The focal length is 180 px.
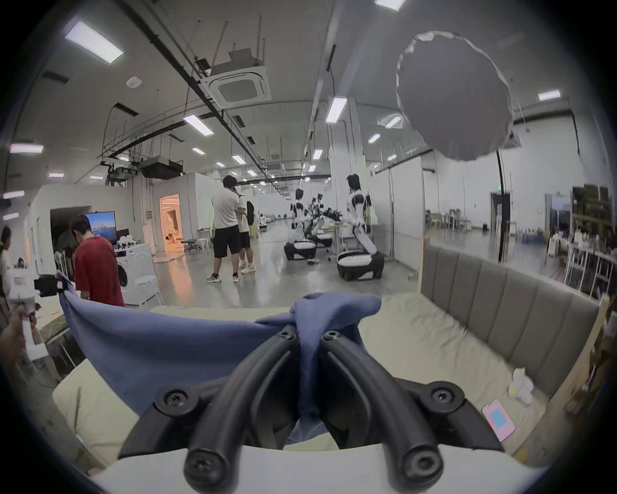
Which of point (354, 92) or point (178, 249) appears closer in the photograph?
point (354, 92)

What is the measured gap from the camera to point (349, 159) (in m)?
5.82

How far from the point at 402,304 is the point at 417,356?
46.0cm

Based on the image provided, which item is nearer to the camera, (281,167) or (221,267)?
(221,267)

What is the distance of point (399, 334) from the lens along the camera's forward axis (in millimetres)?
746

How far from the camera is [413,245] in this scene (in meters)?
2.67

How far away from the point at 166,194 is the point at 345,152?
23.975 feet

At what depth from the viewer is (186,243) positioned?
248.98 inches

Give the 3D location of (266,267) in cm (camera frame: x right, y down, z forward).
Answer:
(-86.6, 41.3, 374.6)

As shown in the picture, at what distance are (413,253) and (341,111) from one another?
356.2 centimetres

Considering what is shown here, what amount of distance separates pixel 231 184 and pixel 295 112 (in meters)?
5.47

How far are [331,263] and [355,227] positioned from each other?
3.966 ft

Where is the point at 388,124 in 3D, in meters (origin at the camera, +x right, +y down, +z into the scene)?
(3.562, -5.423, 6.450)

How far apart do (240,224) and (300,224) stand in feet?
4.72

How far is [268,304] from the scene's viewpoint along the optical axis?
7.010ft

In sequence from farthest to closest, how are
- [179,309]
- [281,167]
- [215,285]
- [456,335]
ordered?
[281,167], [215,285], [179,309], [456,335]

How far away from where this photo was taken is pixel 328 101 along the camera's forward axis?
17.248 ft

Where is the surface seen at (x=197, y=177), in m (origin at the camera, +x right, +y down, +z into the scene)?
(-4.472, -2.816, 6.175)

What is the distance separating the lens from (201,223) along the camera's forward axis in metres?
6.58

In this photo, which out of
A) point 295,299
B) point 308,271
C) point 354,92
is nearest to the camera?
point 295,299

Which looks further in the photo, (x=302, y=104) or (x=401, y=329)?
(x=302, y=104)

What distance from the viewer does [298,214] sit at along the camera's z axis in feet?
12.96

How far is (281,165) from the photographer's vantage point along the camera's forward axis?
27.689 feet
